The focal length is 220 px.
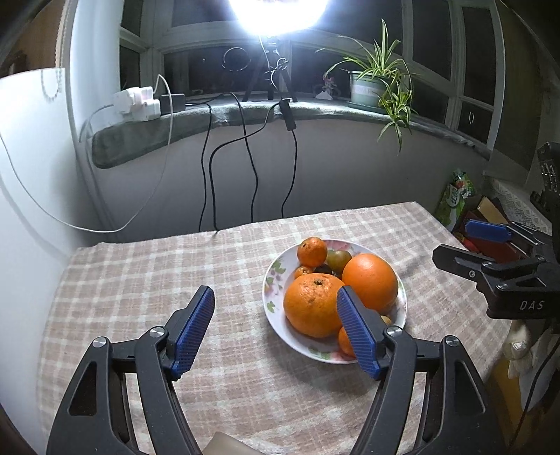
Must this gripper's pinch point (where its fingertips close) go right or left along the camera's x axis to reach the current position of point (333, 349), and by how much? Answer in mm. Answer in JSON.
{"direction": "right", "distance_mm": 58}

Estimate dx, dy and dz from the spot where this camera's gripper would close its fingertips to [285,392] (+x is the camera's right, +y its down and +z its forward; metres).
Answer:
(0.010, 0.123, 0.039)

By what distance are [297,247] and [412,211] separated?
1.126 ft

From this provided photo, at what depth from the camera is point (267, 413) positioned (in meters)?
0.151

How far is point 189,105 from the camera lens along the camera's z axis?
0.396m

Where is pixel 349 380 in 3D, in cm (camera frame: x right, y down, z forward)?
(7.7, 15.4, 17.6)

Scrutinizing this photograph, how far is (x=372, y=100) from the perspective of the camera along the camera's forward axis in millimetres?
467

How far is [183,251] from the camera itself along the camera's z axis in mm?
323

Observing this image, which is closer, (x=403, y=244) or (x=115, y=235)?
(x=403, y=244)

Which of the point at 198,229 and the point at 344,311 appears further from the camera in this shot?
the point at 198,229

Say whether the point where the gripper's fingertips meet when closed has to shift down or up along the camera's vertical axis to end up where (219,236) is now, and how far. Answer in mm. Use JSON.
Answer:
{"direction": "up", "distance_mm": 28}

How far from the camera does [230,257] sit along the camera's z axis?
0.321m

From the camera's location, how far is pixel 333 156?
49.2cm

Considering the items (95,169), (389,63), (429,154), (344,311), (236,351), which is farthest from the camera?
(429,154)

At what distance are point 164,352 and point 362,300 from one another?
200 millimetres

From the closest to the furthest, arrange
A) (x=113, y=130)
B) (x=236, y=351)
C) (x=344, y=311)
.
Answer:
(x=344, y=311) → (x=236, y=351) → (x=113, y=130)

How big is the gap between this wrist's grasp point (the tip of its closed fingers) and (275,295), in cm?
11.6

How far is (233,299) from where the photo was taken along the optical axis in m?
0.263

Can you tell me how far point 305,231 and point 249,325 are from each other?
195 mm

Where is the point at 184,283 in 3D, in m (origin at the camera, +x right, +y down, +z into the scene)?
(-0.128, 0.071, 0.276)

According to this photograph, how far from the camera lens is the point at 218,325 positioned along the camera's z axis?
232 millimetres

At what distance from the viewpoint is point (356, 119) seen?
1.450 ft

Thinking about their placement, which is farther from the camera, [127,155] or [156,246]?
[127,155]

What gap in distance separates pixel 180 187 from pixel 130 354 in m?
0.439

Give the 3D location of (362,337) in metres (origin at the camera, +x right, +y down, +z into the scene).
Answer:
(0.037, 0.044, 0.078)

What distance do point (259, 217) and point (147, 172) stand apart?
0.297 m

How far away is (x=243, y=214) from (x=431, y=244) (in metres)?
0.437
